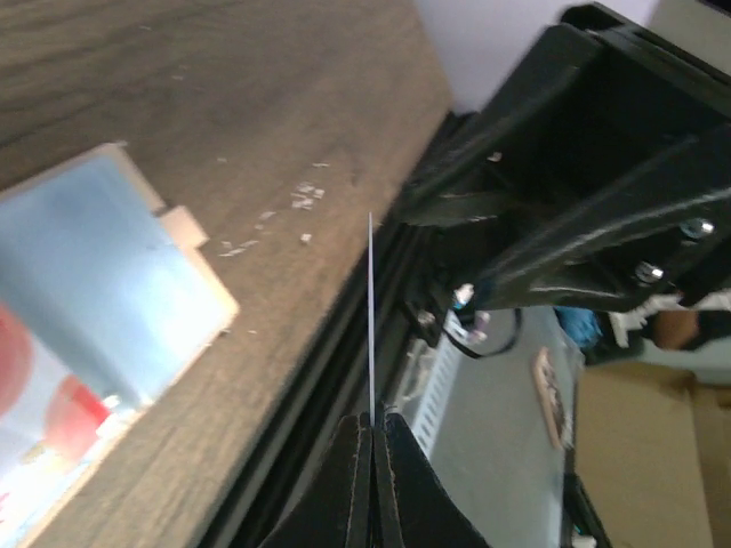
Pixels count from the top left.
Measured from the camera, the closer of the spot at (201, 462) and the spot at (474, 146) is the spot at (474, 146).
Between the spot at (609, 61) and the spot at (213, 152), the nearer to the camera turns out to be the spot at (609, 61).
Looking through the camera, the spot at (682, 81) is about 13 cm away.
